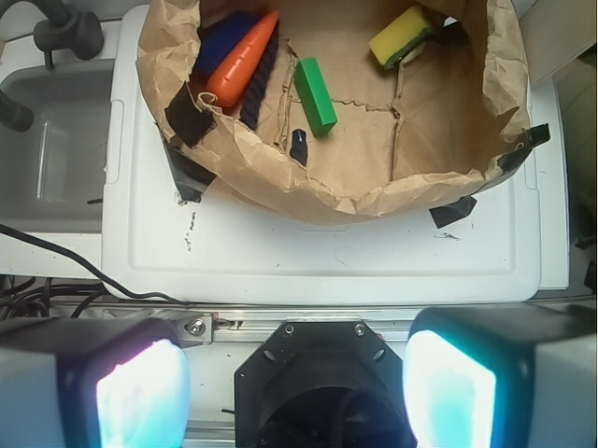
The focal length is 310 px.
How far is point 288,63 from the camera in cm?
29.2

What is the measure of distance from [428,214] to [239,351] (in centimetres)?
21.8

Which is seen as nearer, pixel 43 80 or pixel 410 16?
pixel 410 16

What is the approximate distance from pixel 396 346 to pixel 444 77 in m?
0.26

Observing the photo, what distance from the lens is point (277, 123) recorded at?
0.29m

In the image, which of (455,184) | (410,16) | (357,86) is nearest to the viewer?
(455,184)

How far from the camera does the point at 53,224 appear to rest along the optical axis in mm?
304

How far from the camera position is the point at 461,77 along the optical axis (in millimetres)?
275

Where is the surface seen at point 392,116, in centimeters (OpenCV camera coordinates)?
(10.3, -10.7, 28.9)

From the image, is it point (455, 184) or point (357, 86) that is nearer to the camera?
point (455, 184)

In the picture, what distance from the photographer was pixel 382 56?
27.1 centimetres

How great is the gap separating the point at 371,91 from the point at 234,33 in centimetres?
13.8

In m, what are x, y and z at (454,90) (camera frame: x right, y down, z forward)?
(0.161, -0.131, 0.280)

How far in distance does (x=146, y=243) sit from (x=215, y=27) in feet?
0.69

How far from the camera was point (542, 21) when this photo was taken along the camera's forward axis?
243 millimetres

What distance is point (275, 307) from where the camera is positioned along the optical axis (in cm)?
27.9

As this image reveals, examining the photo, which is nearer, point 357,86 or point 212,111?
point 212,111

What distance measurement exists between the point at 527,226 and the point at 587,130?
0.13 m

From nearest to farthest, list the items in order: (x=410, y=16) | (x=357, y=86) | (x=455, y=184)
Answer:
(x=455, y=184)
(x=410, y=16)
(x=357, y=86)

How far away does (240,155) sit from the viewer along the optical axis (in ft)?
0.54

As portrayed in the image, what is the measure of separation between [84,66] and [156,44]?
0.612 ft

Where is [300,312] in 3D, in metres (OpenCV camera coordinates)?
(0.015, 0.075, 0.278)

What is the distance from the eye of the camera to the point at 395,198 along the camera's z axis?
158 millimetres
